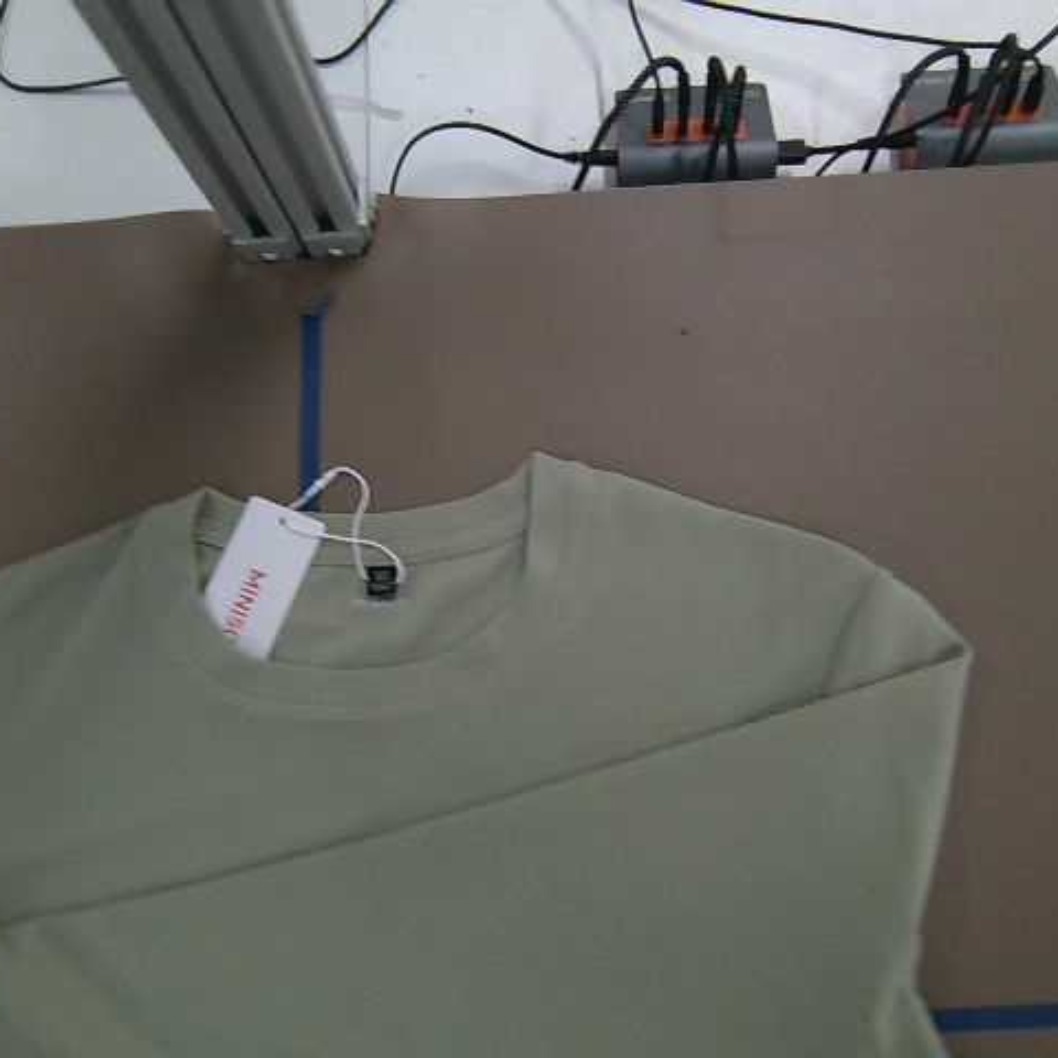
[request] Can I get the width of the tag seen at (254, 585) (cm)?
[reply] About 4.1cm
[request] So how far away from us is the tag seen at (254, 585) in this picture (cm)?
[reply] About 48.5cm
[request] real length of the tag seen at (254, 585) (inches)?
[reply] About 2.6in
